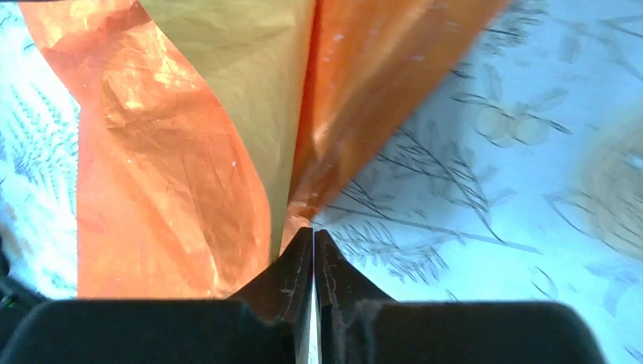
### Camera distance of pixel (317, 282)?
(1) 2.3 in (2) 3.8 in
2

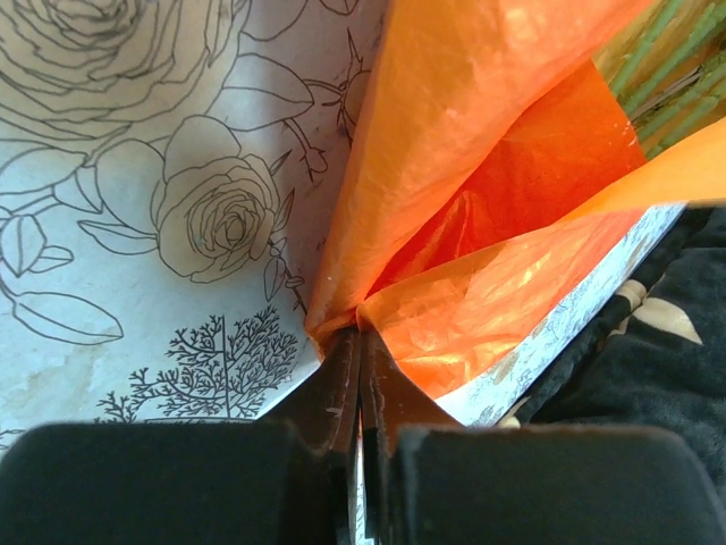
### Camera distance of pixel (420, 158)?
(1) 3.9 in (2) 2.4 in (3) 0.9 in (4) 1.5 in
1

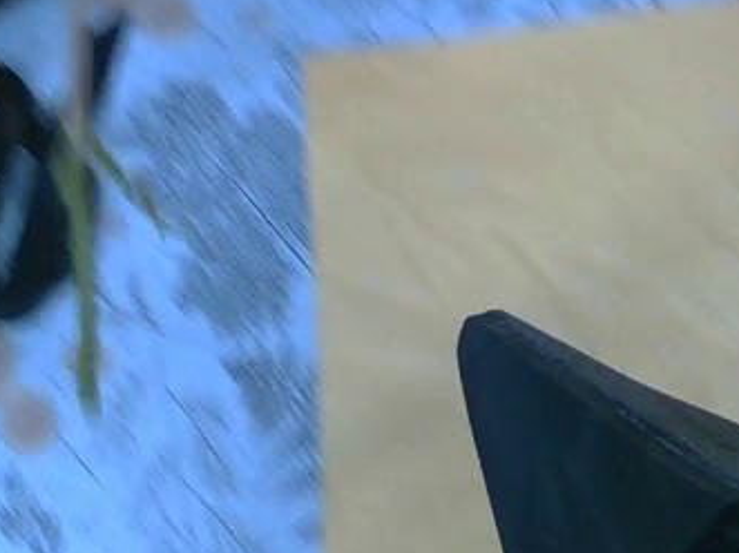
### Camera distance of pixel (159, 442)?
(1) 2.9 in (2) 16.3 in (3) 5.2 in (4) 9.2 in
2

